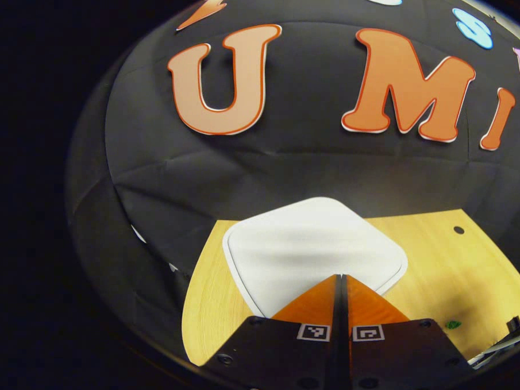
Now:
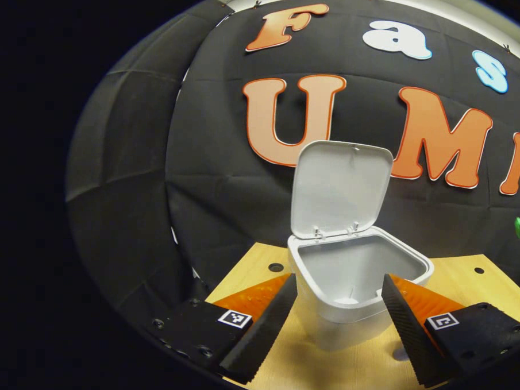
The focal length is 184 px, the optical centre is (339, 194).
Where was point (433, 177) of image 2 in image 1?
[403, 129]
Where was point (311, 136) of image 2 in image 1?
[243, 95]
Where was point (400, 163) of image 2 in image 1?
[361, 115]
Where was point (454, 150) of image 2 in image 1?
[429, 99]
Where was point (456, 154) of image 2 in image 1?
[432, 104]
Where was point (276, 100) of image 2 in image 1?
[200, 66]
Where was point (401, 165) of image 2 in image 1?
[362, 117]
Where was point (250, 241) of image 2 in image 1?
[211, 220]
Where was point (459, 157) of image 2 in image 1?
[436, 106]
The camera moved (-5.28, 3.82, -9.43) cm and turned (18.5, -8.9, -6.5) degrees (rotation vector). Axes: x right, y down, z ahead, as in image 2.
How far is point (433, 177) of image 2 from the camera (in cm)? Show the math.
In image 1: (403, 129)
Lens distortion: too large to triangulate
Depth by eye ≈ 54.7 cm
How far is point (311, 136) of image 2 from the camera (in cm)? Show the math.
In image 1: (243, 95)
Lens distortion: too large to triangulate
Depth by eye ≈ 50.2 cm
